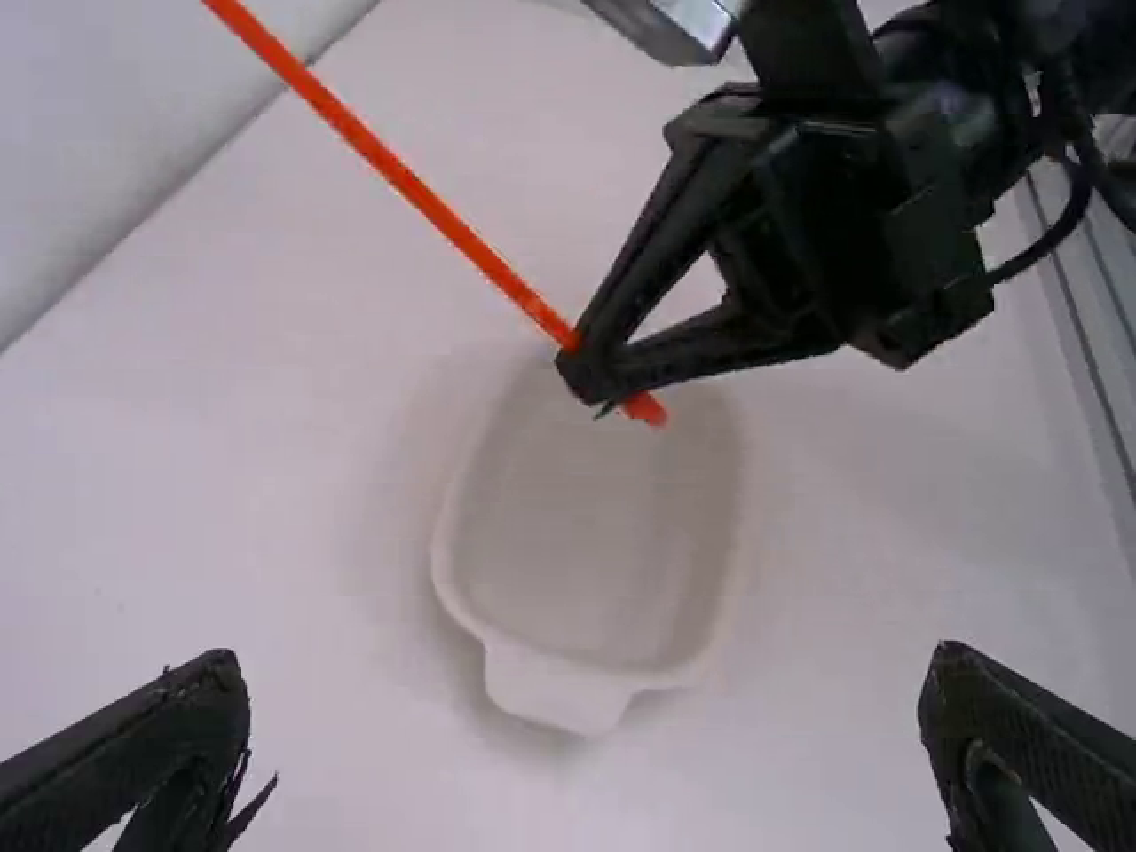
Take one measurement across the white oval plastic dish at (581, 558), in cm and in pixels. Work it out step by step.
Actual size ≈ 14.5 cm
Opposite edges: (436, 527), (737, 575)
Apparent size = √((737 − 436)² + (575 − 527)²) = 305 px
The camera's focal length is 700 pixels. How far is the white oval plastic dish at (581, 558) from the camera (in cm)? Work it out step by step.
Depth = focal length × actual size / apparent size = 700 × 14.5 / 305 = 33.3 cm
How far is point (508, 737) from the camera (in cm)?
30.3
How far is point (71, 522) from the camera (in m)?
0.32
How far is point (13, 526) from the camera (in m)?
0.32
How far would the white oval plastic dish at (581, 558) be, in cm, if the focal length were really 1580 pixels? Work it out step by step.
Depth = focal length × actual size / apparent size = 1580 × 14.5 / 305 = 75.1 cm
